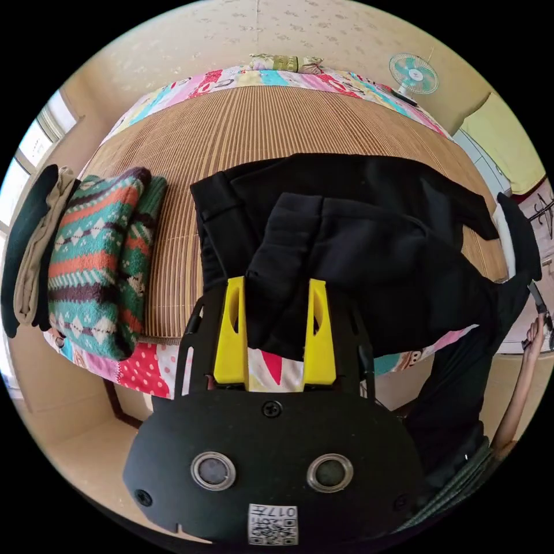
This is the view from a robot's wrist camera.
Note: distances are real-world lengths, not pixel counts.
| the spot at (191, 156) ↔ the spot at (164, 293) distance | 35 centimetres |
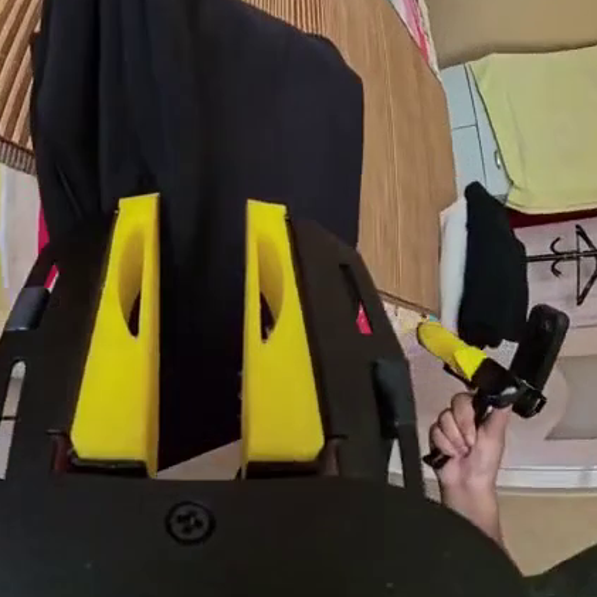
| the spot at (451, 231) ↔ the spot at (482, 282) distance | 20 centimetres |
